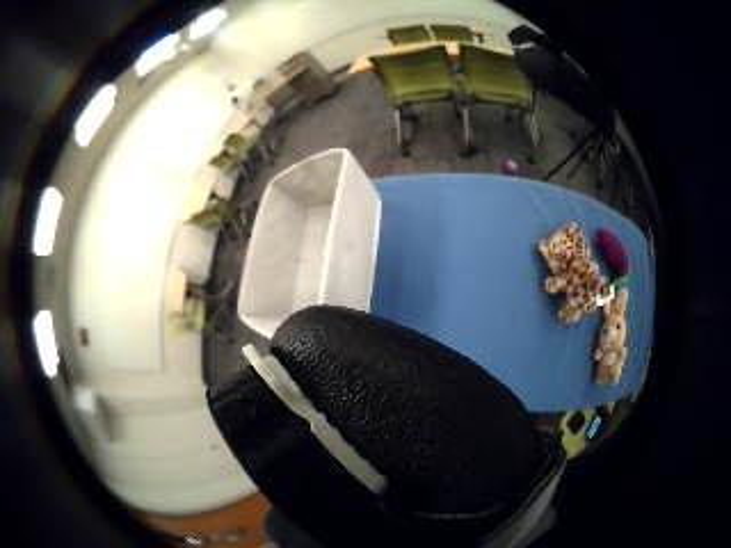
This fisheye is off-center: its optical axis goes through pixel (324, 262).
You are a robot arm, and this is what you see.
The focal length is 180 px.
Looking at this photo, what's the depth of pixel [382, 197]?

approx. 40.4 centimeters

